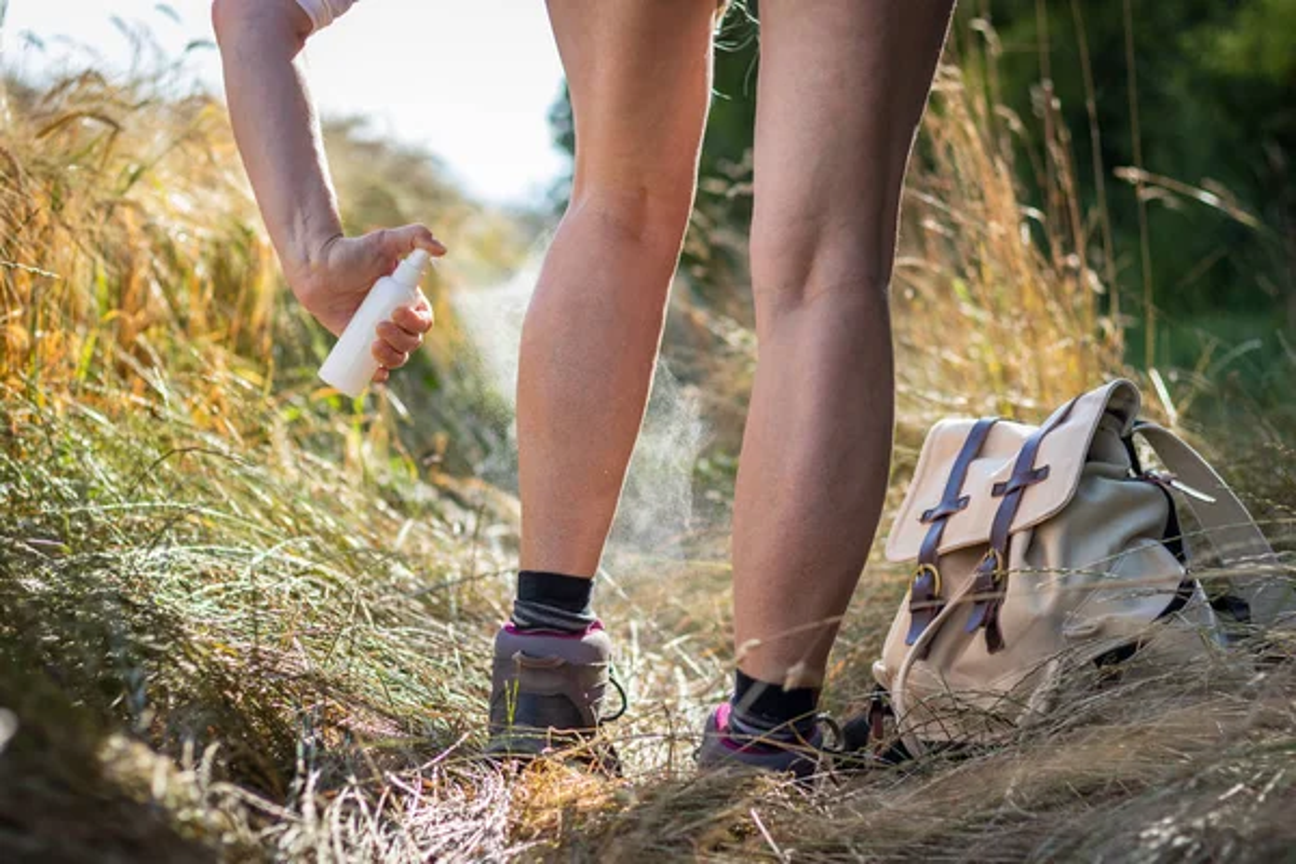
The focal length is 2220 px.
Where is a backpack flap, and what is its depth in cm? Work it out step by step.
Position in the image: (1001, 471)
Endpoints: (886, 545), (1139, 398)
Span in pixels = √((1139 - 886)² + (545 - 398)²) = 293 px
True span ≈ 27.4 cm
Distance = focal length · true span / span in pixels = 2220 · 27.4 / 293 = 207.6 cm
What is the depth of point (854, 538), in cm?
188.4
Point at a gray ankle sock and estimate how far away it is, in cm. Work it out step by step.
Position in the image: (554, 603)
Endpoints: (515, 599), (592, 610)
Span in pixels = √((592 - 515)² + (610 - 599)²) = 78 px
True span ≈ 7.1 cm
Distance = focal length · true span / span in pixels = 2220 · 7.1 / 78 = 202.1 cm
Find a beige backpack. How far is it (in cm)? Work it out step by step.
Position in the image: (1057, 567)
Endpoints: (875, 666), (1225, 484)
Span in pixels = √((1225 - 875)² + (666 - 484)²) = 394 px
True span ≈ 35.7 cm
Distance = focal length · true span / span in pixels = 2220 · 35.7 / 394 = 201.2 cm
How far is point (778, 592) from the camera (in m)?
1.872
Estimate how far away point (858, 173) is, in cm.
187.9
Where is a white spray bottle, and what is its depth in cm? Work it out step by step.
Position in the image: (366, 322)
Endpoints: (335, 387), (422, 249)
Span in pixels = √((422 - 335)² + (387 - 249)²) = 163 px
True span ≈ 14.4 cm
Distance = focal length · true span / span in pixels = 2220 · 14.4 / 163 = 196.1 cm
